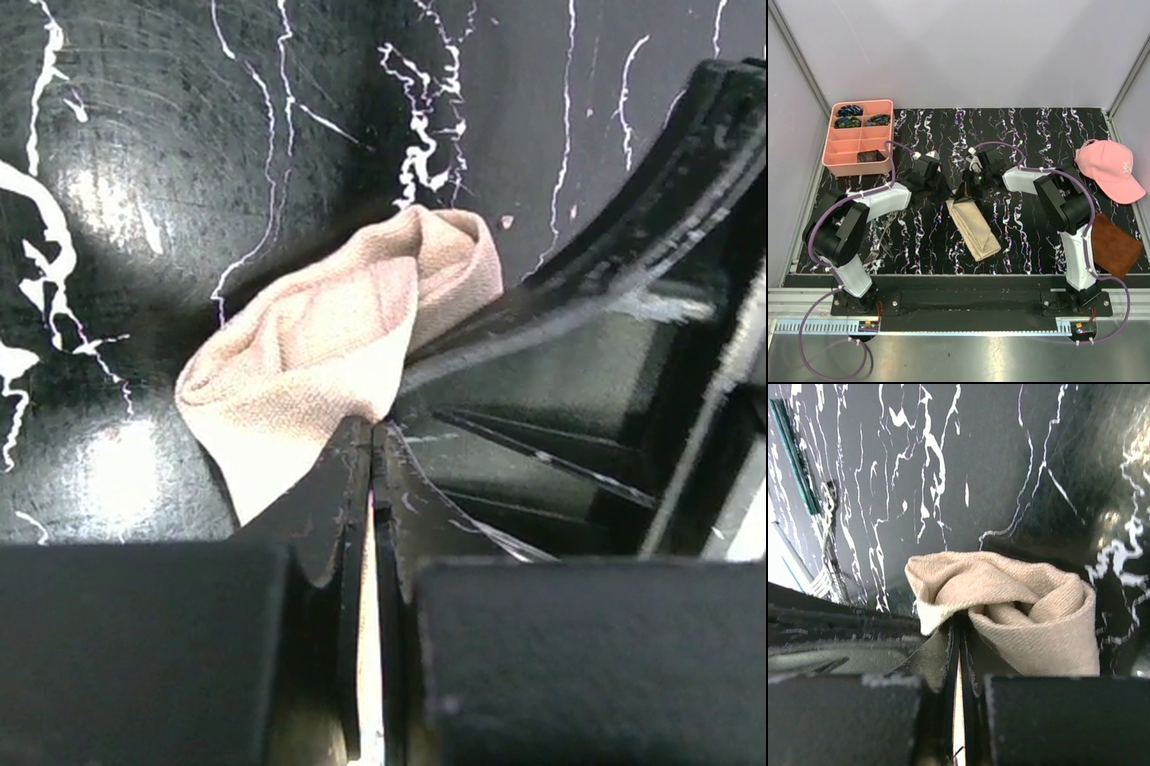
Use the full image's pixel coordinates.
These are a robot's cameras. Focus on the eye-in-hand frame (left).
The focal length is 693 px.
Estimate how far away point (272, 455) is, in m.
0.153
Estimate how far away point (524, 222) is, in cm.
20.7
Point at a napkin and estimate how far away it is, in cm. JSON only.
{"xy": [329, 347], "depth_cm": 14.9}
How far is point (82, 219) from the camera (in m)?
0.142
